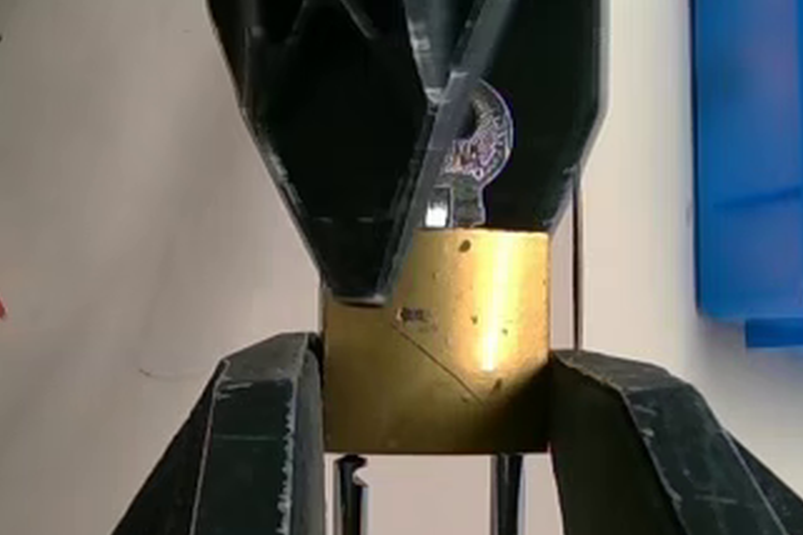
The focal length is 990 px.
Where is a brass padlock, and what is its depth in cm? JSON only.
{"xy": [439, 373], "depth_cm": 10.3}
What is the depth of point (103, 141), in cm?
18.1
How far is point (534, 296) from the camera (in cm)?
10.8
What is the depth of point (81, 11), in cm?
18.0
